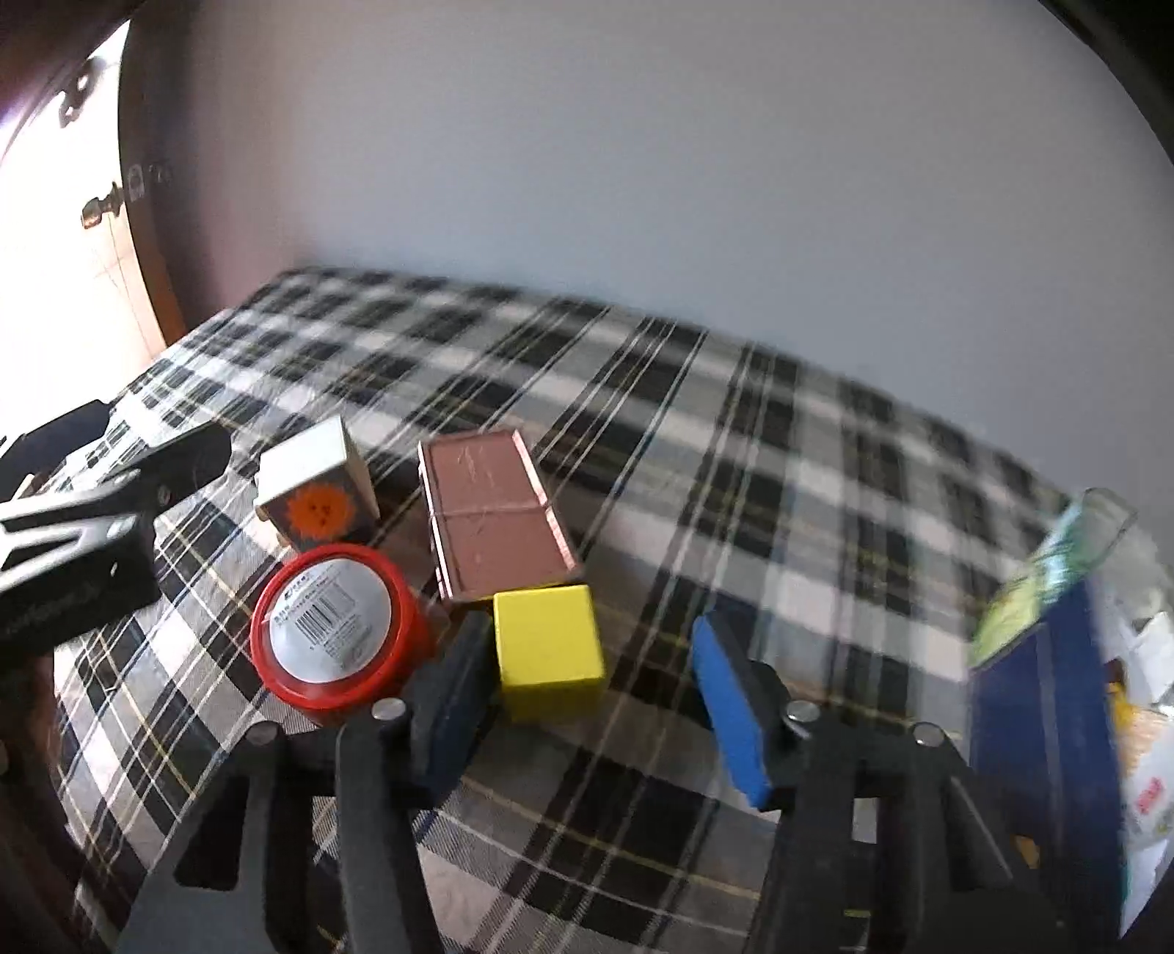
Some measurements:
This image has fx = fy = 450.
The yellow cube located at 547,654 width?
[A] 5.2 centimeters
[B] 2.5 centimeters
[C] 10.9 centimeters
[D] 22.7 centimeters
[B]
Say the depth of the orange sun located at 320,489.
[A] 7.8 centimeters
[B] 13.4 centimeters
[B]
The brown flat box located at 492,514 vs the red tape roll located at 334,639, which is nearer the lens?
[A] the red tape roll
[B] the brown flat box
[A]
